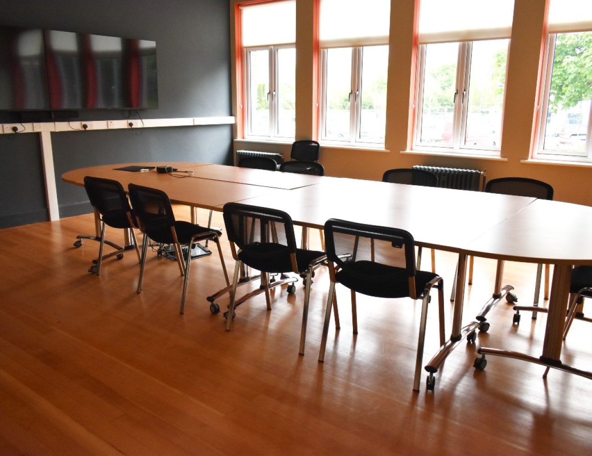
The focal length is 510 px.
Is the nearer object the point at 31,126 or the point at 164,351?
the point at 164,351

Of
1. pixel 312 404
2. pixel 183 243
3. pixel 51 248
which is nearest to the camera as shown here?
pixel 312 404

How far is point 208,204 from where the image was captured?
3330 millimetres

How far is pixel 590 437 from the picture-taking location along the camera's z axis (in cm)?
222

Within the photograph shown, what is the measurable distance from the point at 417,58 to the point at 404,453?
5.26 metres

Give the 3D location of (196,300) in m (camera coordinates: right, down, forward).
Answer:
(-0.72, 0.53, 3.73)

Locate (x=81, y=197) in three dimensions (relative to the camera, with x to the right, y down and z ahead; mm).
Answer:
(-2710, -382, 6453)

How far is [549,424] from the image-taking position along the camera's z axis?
7.57 feet

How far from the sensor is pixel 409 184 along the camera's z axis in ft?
13.9

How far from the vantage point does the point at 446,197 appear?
11.8 feet

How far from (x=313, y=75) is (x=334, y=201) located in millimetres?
4117

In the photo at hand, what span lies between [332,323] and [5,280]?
268cm

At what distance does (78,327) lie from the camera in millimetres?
3270

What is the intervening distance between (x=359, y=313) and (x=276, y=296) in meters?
0.66

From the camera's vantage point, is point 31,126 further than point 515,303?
Yes

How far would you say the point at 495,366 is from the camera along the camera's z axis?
282 cm

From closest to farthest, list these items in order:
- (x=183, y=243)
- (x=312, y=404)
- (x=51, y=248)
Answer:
(x=312, y=404) → (x=183, y=243) → (x=51, y=248)

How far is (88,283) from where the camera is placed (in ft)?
13.3

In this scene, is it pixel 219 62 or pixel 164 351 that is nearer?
pixel 164 351

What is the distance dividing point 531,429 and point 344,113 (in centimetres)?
546

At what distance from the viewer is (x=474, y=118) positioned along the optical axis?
6.10 metres

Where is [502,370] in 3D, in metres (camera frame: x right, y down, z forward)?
(1.12, 0.77, 2.78)

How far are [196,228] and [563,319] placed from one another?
2474 millimetres
